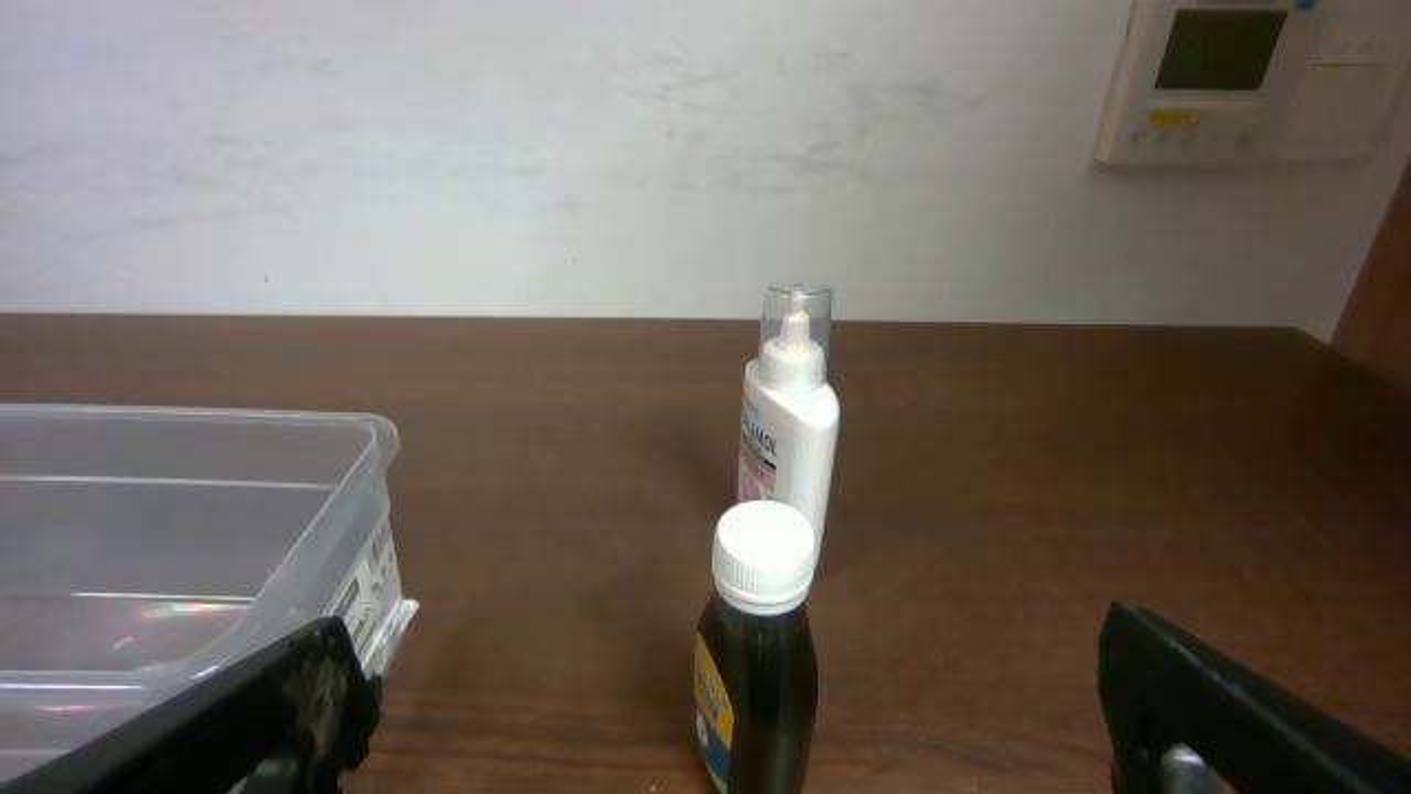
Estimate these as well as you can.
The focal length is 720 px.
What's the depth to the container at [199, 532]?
Approximately 0.335 meters

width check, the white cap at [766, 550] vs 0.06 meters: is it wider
No

